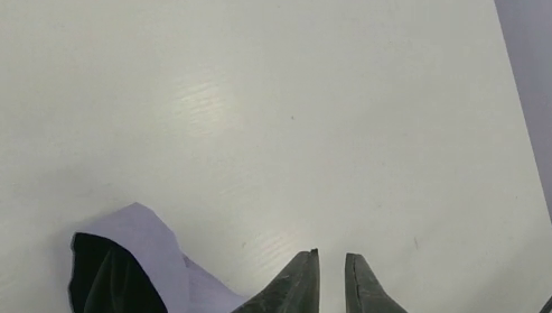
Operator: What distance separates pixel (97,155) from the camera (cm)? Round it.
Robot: 33 centimeters
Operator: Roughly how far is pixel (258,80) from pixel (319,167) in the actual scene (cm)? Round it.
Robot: 9 centimeters
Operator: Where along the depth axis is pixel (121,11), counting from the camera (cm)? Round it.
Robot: 35 centimeters
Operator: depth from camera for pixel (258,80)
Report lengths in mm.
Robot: 408 millimeters
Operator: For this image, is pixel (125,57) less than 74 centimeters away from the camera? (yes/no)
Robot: Yes
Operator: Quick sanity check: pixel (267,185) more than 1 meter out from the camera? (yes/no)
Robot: No
